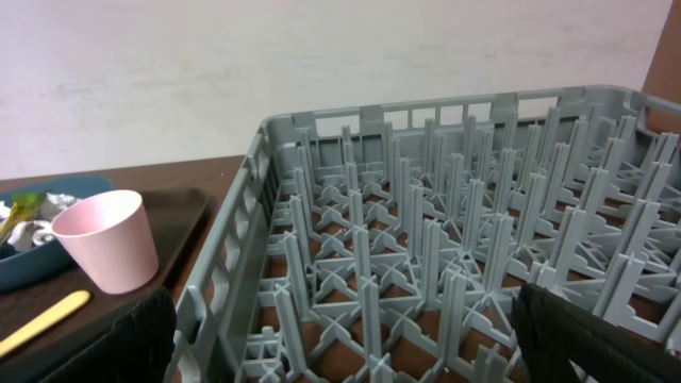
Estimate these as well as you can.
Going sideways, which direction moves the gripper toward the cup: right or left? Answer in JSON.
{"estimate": "left"}
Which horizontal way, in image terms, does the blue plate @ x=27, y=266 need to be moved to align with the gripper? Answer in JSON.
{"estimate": "right"}
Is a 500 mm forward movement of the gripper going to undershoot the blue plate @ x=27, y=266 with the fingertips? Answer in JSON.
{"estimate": false}
